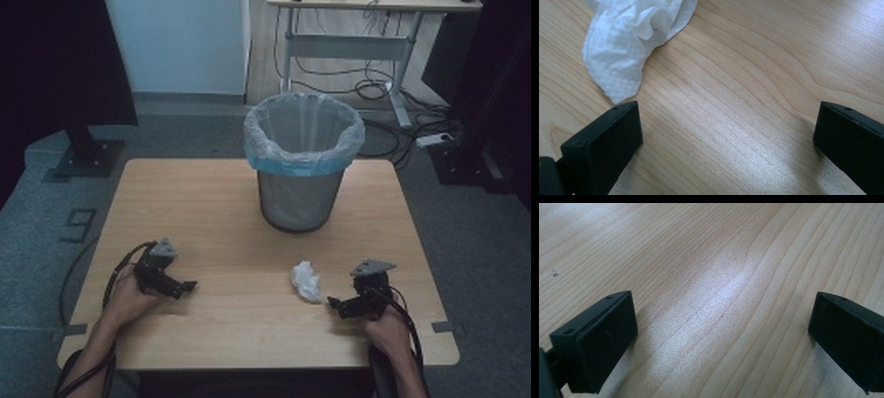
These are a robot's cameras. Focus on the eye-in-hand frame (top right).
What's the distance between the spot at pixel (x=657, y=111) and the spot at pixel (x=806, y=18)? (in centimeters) 13
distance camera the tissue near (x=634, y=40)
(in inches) 4
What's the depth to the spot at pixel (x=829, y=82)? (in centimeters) 11
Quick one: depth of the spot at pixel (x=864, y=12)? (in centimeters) 14
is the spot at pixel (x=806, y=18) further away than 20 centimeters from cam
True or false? false
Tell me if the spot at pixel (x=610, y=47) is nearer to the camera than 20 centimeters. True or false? true
